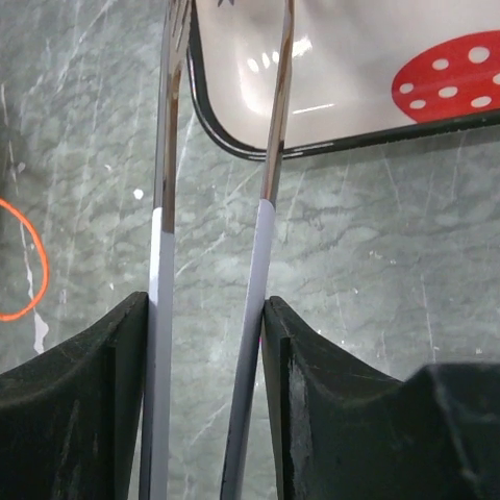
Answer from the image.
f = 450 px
How far does the TCP still need to travel forward to reach the level of the strawberry tray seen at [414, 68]? (in millimetres)
=> 113
The strawberry tray sits on which side of the fingers, left or right?
=> right
